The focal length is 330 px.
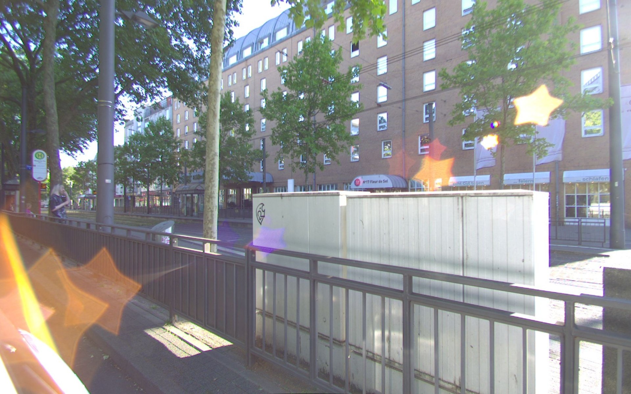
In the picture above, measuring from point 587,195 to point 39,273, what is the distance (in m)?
28.6

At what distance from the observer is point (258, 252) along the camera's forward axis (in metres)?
11.0

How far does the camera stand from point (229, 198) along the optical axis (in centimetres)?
5181

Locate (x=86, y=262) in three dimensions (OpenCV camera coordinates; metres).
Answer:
(-4.13, 1.20, 6.06)

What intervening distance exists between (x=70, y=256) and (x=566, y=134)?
2827 centimetres

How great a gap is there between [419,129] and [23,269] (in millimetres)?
29049

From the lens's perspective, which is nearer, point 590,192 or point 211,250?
point 211,250

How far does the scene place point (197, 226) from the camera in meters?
25.1

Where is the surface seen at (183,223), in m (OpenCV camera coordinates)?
(-10.80, 2.30, 27.75)

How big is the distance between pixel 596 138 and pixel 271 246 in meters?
23.0

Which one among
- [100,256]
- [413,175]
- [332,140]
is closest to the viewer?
[100,256]

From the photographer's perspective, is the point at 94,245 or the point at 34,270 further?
the point at 34,270

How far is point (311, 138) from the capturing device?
2007 cm

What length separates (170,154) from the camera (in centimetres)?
3809

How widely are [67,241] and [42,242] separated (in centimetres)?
323

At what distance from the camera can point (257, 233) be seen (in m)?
18.3

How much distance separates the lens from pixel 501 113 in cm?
1291

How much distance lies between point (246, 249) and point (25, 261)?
213 inches

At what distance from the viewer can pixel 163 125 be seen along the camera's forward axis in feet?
131

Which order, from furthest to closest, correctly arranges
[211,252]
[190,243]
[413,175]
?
1. [413,175]
2. [190,243]
3. [211,252]

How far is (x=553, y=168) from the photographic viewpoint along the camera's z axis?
23118 millimetres

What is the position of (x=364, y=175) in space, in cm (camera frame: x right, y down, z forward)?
(563, -210, 3399)

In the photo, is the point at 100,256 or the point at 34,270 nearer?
the point at 100,256
